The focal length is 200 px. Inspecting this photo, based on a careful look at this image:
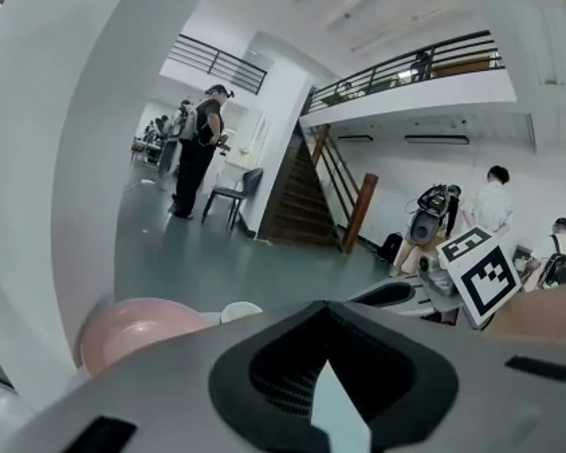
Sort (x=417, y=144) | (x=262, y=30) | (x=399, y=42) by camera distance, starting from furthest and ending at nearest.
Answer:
(x=262, y=30) → (x=399, y=42) → (x=417, y=144)

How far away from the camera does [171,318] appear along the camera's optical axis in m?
0.418

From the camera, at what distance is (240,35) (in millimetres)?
4133

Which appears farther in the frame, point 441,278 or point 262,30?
point 262,30

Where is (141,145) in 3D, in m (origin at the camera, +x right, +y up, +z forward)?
(-3.447, 1.808, 4.301)

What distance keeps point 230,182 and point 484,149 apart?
371.7 cm

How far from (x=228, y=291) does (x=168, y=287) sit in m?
0.395

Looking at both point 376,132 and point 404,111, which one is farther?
point 376,132

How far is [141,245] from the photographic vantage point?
1511 mm

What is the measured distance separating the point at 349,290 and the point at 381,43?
6.199m

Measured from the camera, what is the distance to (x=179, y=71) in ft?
13.356

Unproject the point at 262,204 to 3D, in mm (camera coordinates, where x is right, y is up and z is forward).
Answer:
(-237, 247, 2305)

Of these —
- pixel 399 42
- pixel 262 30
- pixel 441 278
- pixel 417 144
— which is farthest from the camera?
pixel 262 30

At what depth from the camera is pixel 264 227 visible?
236.0 cm

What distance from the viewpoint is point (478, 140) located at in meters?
2.003

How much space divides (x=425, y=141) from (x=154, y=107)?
21.115 ft

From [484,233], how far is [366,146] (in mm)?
4509

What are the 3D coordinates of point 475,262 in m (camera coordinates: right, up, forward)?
(0.171, -0.038, 0.134)

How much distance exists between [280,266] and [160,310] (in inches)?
64.15

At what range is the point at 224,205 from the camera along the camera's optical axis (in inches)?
125.86

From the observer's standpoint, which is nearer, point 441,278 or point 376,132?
point 441,278

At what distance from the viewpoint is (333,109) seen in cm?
404.7

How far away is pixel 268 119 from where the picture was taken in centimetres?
271.2
